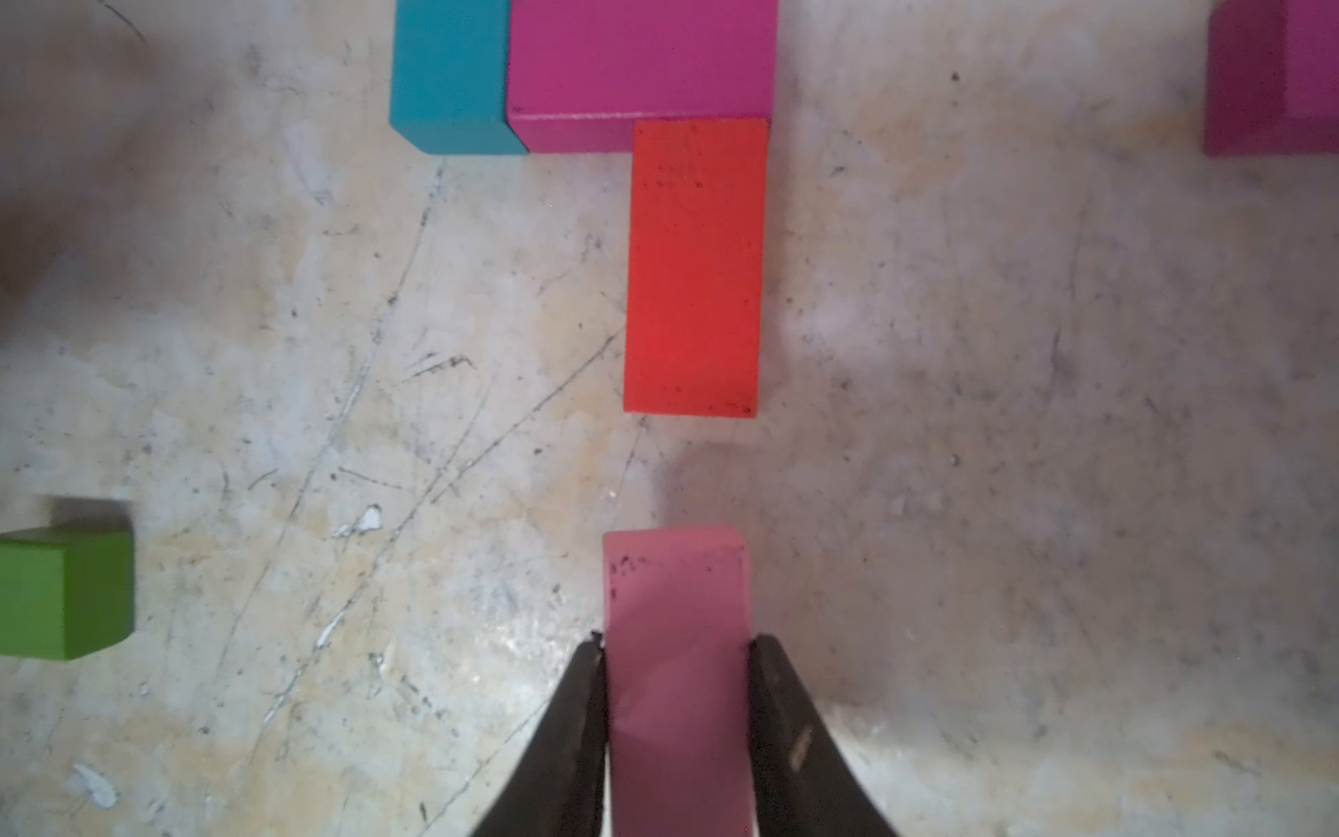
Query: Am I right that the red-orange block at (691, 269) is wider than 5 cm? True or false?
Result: false
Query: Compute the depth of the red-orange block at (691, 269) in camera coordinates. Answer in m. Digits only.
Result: 0.102
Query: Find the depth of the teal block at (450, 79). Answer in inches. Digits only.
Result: 4.3
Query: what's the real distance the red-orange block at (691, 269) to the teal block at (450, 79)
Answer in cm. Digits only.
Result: 7.1
